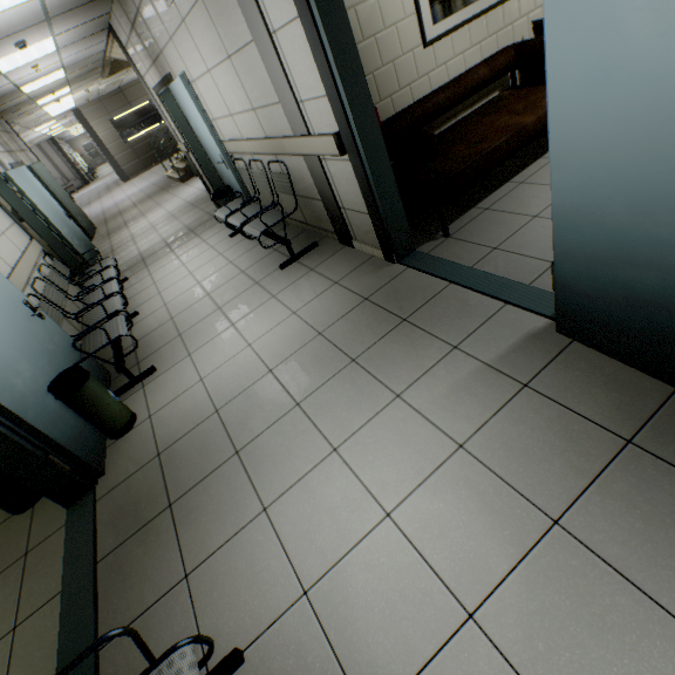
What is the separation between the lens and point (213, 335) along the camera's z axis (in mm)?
3724

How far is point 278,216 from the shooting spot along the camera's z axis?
418 centimetres

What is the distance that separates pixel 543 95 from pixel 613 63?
302 cm

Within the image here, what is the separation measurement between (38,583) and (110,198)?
54.4 feet

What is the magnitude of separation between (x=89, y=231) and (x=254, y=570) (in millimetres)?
10895

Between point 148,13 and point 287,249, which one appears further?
point 148,13

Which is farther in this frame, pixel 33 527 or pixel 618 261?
pixel 33 527

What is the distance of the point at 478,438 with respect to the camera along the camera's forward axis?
1.94 m

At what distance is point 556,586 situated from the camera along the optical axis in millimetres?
1429

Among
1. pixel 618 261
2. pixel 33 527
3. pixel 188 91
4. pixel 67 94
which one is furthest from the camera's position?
pixel 67 94

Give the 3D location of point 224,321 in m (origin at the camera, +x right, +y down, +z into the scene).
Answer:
(-1.17, -0.17, 3.85)

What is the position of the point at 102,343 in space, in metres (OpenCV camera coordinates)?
(-2.16, 0.05, 3.42)

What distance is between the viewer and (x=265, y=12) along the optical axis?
2.67 metres

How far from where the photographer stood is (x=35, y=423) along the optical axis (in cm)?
242

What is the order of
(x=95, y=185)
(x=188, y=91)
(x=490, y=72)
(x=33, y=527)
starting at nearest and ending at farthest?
1. (x=33, y=527)
2. (x=490, y=72)
3. (x=188, y=91)
4. (x=95, y=185)

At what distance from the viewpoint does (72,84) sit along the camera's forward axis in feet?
33.2

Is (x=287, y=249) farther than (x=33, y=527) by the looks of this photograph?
Yes

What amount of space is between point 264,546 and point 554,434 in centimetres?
154

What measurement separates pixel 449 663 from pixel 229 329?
3.01 m

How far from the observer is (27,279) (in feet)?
13.2

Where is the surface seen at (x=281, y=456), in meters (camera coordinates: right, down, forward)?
(-0.34, 0.73, 2.33)

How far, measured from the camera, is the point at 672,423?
1667 millimetres

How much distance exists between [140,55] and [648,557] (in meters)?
8.62
